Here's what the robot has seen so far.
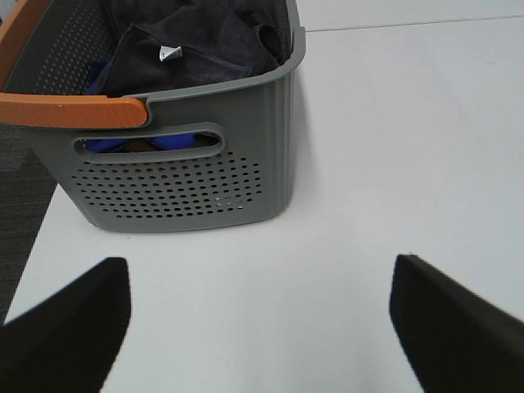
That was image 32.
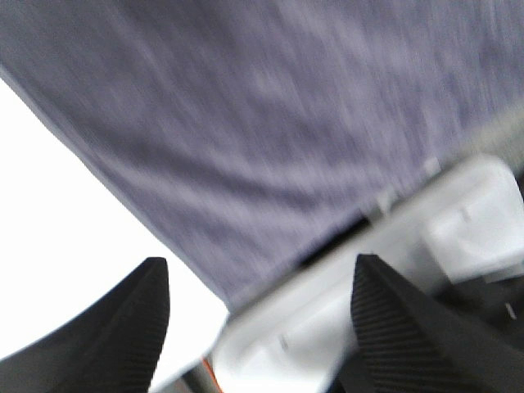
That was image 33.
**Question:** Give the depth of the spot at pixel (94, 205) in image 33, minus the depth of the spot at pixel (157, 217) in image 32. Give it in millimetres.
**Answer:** -149 mm.

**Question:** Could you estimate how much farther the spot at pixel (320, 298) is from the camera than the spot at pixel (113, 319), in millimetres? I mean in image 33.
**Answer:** 239 mm.

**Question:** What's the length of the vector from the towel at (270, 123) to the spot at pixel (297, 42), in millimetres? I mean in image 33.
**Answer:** 54 mm.

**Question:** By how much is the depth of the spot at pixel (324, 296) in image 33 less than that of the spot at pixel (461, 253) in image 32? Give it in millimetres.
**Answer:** 80 mm.

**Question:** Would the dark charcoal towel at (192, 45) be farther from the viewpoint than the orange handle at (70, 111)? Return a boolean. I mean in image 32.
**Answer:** True

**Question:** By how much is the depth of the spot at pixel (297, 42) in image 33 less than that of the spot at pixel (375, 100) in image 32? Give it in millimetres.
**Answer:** 310 mm.

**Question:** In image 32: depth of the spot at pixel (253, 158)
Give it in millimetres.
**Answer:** 361 mm.

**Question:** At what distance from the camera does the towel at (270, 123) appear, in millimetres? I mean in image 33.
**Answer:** 273 mm.

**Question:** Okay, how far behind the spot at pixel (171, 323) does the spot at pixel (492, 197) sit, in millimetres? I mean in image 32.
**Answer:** 65 mm.

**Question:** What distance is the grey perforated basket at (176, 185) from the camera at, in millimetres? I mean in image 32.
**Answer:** 375 mm.

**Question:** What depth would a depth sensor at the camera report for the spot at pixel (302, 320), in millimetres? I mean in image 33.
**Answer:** 324 mm.

